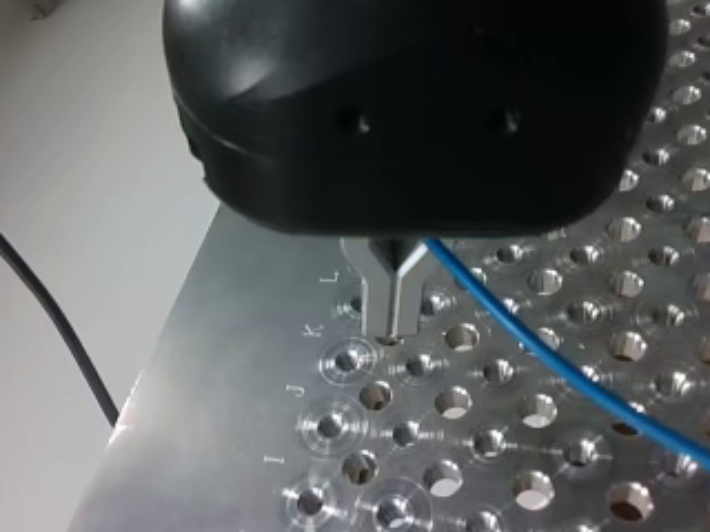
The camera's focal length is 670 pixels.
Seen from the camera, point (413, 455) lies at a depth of 6.4 inches.
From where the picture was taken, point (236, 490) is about 6.5 inches away.
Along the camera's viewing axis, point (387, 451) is 6.5 inches out.
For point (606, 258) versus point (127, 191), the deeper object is point (127, 191).
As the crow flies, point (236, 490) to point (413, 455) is 1.8 inches.
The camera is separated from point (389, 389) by 6.9 inches.
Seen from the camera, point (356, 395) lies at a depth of 7.0 inches.
